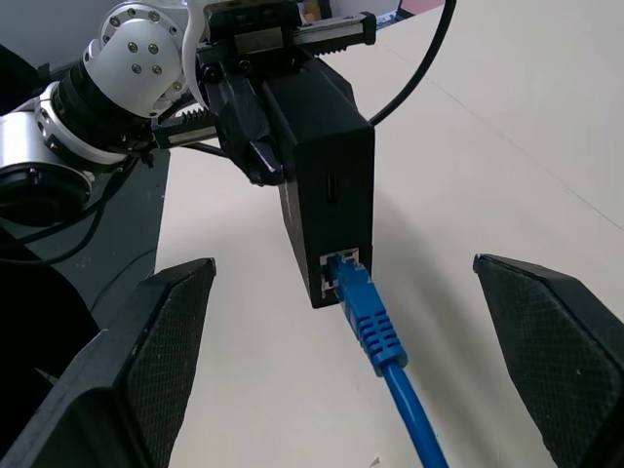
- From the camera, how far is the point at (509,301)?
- 8.6 centimeters.
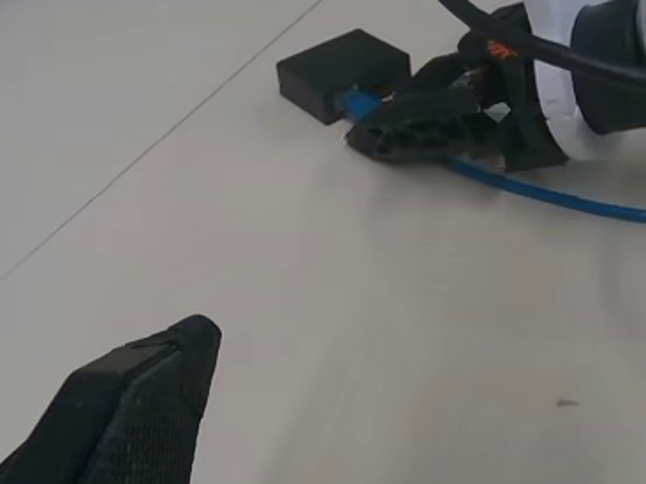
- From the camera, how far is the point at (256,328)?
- 25.1 centimeters.
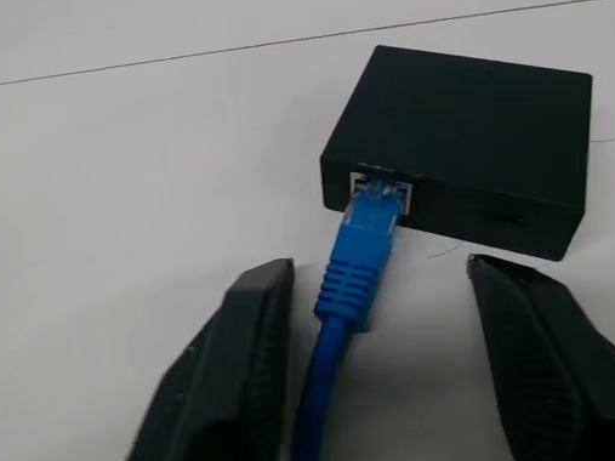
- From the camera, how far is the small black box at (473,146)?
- 10.0 centimeters.
